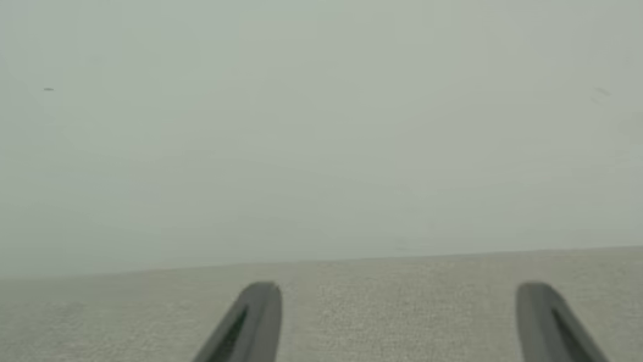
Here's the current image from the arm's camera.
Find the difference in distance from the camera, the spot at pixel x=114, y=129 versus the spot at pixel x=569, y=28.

159 mm

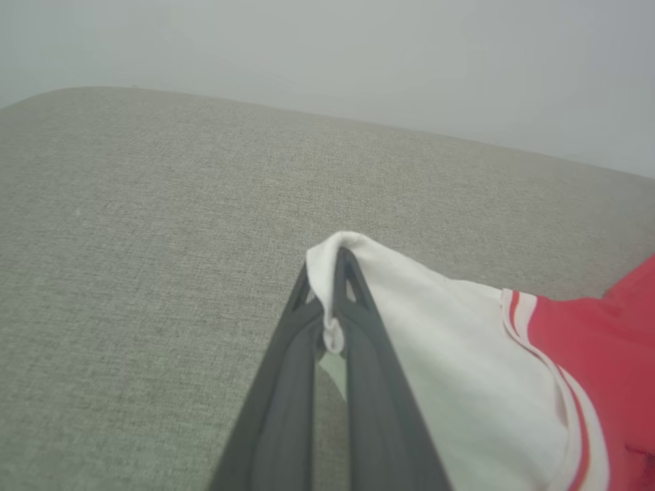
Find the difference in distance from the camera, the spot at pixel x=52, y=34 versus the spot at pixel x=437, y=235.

290 mm

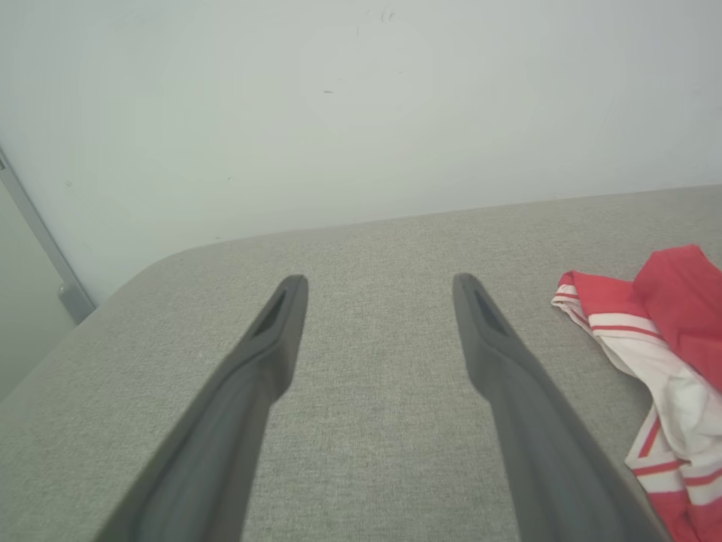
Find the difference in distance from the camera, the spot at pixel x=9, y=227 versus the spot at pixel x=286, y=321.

612 mm

